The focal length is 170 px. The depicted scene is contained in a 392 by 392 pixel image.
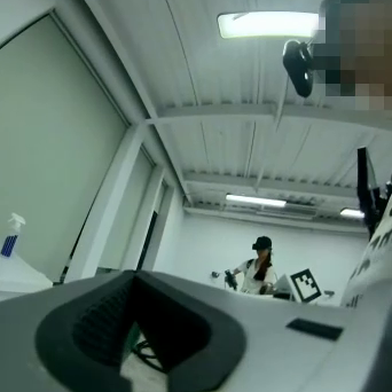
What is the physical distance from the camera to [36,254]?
98.3 cm

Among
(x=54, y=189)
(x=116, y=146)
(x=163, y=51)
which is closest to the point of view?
(x=54, y=189)

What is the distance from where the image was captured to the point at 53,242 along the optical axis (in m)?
1.15

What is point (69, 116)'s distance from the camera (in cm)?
113.7

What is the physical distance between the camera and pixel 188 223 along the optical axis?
4.71m

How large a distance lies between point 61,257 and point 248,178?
3.41 meters

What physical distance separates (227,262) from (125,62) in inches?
174.69

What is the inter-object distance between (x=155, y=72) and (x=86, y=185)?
4.948ft

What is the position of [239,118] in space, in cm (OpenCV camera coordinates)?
(54.4, -90.0, 203.4)

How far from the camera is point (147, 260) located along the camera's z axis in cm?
313.8

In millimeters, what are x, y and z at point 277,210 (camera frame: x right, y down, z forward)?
(2027, 354, 4403)

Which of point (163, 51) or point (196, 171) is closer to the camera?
point (163, 51)

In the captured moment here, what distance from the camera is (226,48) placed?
4.713 ft

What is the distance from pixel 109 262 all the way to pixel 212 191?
9.226ft

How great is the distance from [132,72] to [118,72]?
0.506 ft

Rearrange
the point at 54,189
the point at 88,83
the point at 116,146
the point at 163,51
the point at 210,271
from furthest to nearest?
the point at 210,271, the point at 116,146, the point at 163,51, the point at 88,83, the point at 54,189

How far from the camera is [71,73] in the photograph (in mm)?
1057

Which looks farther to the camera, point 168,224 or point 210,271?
point 210,271

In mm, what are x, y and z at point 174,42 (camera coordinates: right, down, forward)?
(-94, -1505, 1366)

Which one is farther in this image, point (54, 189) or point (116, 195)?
point (116, 195)

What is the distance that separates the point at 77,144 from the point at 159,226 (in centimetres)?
242.7

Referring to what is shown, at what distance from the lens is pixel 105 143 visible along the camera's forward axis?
168.3 cm

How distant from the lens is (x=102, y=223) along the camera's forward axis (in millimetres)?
1577
